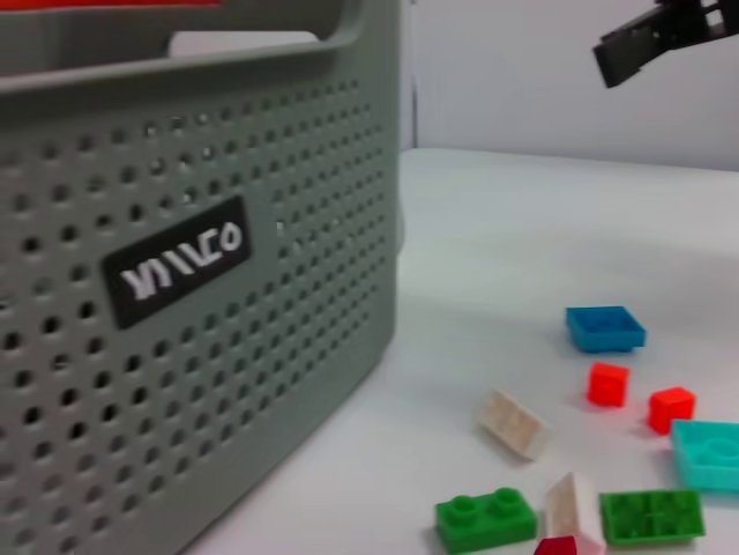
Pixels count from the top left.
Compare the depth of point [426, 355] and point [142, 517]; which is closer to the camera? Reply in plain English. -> Going with point [142, 517].
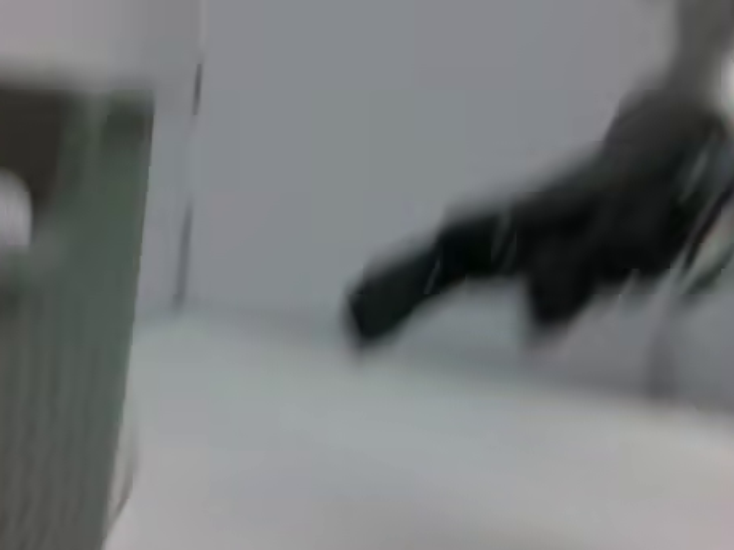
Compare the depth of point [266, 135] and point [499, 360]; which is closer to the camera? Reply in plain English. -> Going with point [499, 360].
